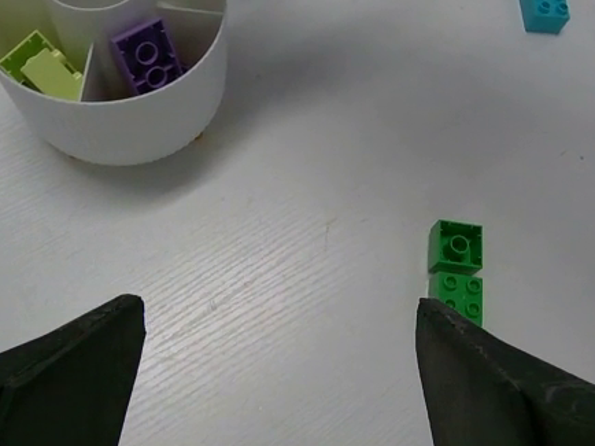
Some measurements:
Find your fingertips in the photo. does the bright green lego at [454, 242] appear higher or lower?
higher
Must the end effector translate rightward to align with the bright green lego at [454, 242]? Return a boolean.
true
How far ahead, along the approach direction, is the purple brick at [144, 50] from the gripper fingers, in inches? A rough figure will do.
8 inches
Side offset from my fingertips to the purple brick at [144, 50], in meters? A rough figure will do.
left by 0.08 meters
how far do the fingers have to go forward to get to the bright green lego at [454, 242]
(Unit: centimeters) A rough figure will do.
16 centimeters
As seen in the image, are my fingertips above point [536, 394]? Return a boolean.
true
